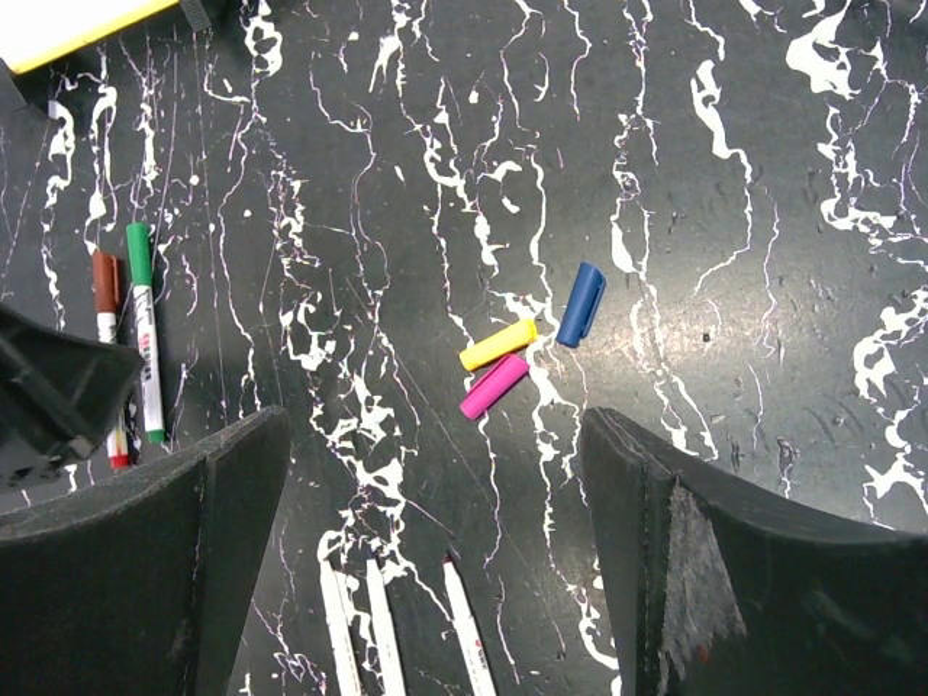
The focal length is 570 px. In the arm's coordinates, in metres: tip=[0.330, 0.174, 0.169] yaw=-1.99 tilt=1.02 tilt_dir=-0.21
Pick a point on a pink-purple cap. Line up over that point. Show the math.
Pink-purple cap: at (511, 369)
Where the gripper would land: (536, 415)
Error right in the image ≈ -0.011 m
Error up in the image ≈ 0.023 m
Image right, in the arm's axes = (cos(yaw), sin(yaw)) = (cos(-1.99), sin(-1.99)) = (-0.407, -0.913)
Image up, in the arm's axes = (-sin(yaw), cos(yaw)) = (0.913, -0.407)
Move = error right × image right + error up × image up = -0.011 × (-0.407, -0.913) + 0.023 × (0.913, -0.407) = (0.025, 0.001) m
Target = tip + move = (0.330, 0.174) + (0.025, 0.001) = (0.355, 0.175) m
Distance to move = √(0.025² + 0.001²) = 0.025 m
Lined up to begin with (within 0.02 m)? 0.025 ≥ 0.02, so no
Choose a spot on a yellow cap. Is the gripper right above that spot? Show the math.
Yellow cap: at (519, 334)
Where the gripper would land: (536, 415)
Error right in the image ≈ -0.007 m
Error up in the image ≈ 0.042 m
Image right, in the arm's axes = (cos(yaw), sin(yaw)) = (cos(-1.99), sin(-1.99)) = (-0.407, -0.913)
Image up, in the arm's axes = (-sin(yaw), cos(yaw)) = (0.913, -0.407)
Move = error right × image right + error up × image up = -0.007 × (-0.407, -0.913) + 0.042 × (0.913, -0.407) = (0.041, -0.011) m
Target = tip + move = (0.330, 0.174) + (0.041, -0.011) = (0.371, 0.163) m
Distance to move = √(0.041² + (-0.011)²) = 0.042 m
Lined up (within 0.02 m)? 0.042 ≥ 0.02, so no
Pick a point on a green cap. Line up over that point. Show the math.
Green cap: at (137, 232)
Where the gripper would land: (536, 415)
Error right in the image ≈ -0.253 m
Error up in the image ≈ 0.116 m
Image right, in the arm's axes = (cos(yaw), sin(yaw)) = (cos(-1.99), sin(-1.99)) = (-0.407, -0.913)
Image up, in the arm's axes = (-sin(yaw), cos(yaw)) = (0.913, -0.407)
Move = error right × image right + error up × image up = -0.253 × (-0.407, -0.913) + 0.116 × (0.913, -0.407) = (0.209, 0.184) m
Target = tip + move = (0.330, 0.174) + (0.209, 0.184) = (0.539, 0.358) m
Distance to move = √(0.209² + 0.184²) = 0.278 m
Lined up to begin with (within 0.02 m)? 0.278 ≥ 0.02, so no
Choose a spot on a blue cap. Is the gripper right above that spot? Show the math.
Blue cap: at (590, 282)
Where the gripper would land: (536, 415)
Error right in the image ≈ 0.030 m
Error up in the image ≈ 0.066 m
Image right, in the arm's axes = (cos(yaw), sin(yaw)) = (cos(-1.99), sin(-1.99)) = (-0.407, -0.913)
Image up, in the arm's axes = (-sin(yaw), cos(yaw)) = (0.913, -0.407)
Move = error right × image right + error up × image up = 0.030 × (-0.407, -0.913) + 0.066 × (0.913, -0.407) = (0.048, -0.054) m
Target = tip + move = (0.330, 0.174) + (0.048, -0.054) = (0.378, 0.120) m
Distance to move = √(0.048² + (-0.054)²) = 0.072 m
Lined up (within 0.02 m)? 0.072 ≥ 0.02, so no
